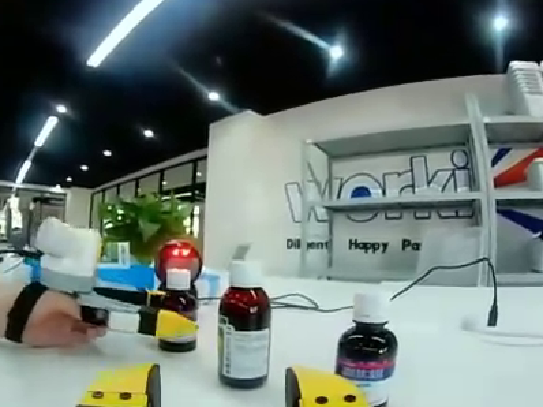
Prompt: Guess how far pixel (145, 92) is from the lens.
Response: Approximately 333cm.

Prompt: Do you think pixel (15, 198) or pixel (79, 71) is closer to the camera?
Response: Pixel (79, 71), by the look of it.

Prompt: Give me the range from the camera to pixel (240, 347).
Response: Close to 22cm.

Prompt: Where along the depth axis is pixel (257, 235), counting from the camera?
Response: It's 314cm away.

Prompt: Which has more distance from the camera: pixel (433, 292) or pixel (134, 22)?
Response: Pixel (134, 22) sits farther back.

